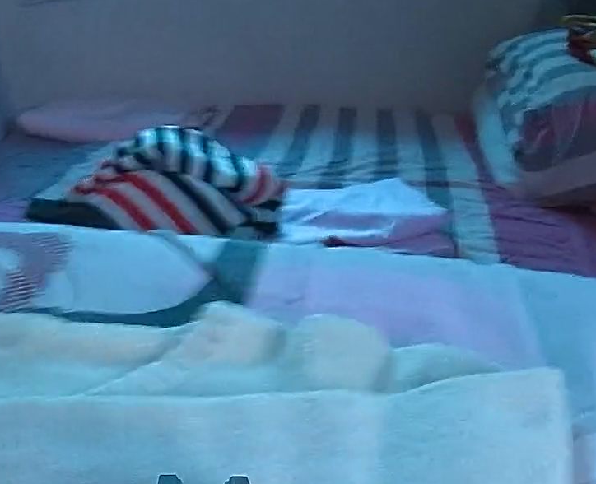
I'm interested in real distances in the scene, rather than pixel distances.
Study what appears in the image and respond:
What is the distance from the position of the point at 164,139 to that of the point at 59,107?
1033mm

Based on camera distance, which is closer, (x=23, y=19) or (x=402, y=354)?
(x=402, y=354)

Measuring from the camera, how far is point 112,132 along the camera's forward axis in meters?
1.568

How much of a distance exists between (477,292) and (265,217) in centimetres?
58.2

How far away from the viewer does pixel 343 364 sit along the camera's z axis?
22.5 centimetres

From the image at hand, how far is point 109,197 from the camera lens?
800 mm

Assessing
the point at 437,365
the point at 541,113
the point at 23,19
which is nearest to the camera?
the point at 437,365

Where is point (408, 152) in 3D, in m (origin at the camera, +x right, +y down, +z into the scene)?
(0.254, -0.207, 1.387)

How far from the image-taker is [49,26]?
1812mm

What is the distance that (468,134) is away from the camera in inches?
60.61

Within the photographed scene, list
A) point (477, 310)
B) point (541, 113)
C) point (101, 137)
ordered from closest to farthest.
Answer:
point (477, 310) → point (541, 113) → point (101, 137)

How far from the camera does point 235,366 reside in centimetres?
22.7

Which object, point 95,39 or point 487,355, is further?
point 95,39

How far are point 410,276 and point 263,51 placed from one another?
1.603 metres

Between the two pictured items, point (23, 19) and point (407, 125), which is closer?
point (407, 125)

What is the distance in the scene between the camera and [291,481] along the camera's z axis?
6.82 inches

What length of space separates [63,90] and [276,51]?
701 mm

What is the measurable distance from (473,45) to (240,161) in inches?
43.76

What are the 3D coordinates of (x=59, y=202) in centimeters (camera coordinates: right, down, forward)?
(-34.4, -6.4, 85.1)

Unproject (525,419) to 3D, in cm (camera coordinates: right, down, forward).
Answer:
(8.1, 5.9, 19.9)

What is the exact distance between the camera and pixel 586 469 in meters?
0.182

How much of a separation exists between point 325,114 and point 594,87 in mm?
800

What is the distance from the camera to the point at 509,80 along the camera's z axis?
138.6 centimetres
